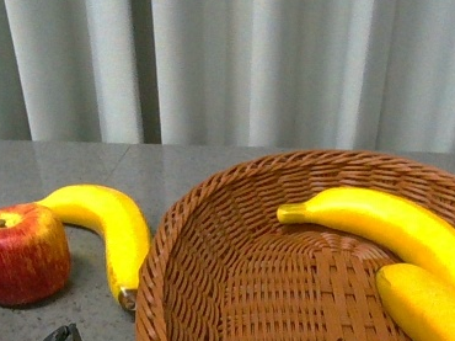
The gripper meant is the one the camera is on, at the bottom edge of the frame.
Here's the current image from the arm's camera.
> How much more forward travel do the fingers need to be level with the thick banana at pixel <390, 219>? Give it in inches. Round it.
around 10 inches
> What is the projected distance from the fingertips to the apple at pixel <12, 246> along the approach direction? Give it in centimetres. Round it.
around 20 centimetres
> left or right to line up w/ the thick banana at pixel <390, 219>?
right
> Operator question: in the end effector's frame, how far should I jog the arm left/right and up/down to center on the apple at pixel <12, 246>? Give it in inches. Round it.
6 inches to the left, then 4 inches down
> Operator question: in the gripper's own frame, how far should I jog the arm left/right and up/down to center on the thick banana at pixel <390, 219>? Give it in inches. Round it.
5 inches to the right, then 4 inches down
